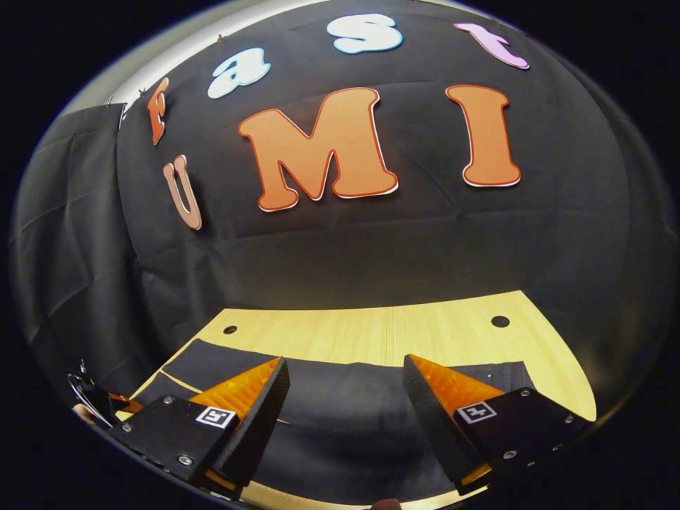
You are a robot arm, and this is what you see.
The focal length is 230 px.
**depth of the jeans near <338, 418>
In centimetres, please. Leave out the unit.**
31.0

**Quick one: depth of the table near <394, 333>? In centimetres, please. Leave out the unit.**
56.7

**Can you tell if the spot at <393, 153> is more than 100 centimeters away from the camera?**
No

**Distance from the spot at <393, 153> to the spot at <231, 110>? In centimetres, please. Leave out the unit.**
48.6

